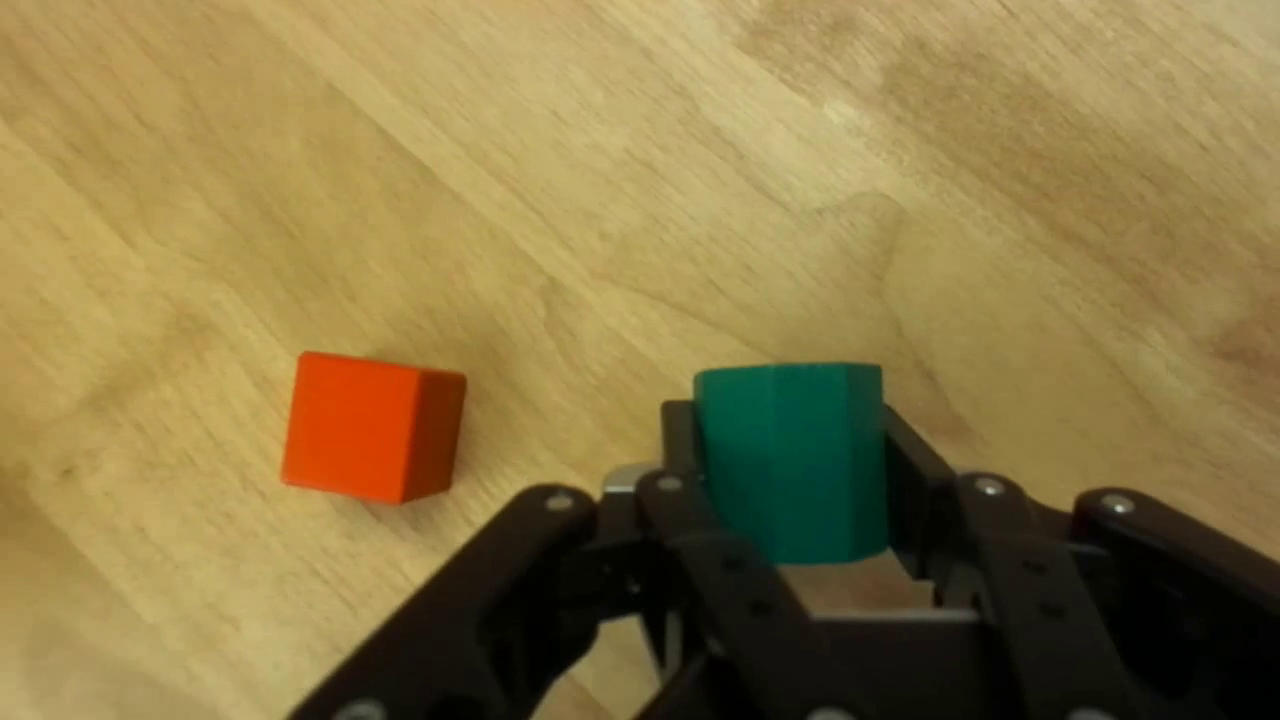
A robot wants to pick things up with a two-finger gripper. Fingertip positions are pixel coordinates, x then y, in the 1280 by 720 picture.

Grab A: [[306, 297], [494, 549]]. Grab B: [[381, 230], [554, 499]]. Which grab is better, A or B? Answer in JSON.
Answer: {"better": "A", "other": "slips"}

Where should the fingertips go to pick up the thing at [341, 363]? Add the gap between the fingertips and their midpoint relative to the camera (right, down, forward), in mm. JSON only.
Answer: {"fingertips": [[359, 515], [429, 328]], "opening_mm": 54, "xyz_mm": [-67, 15, 198]}

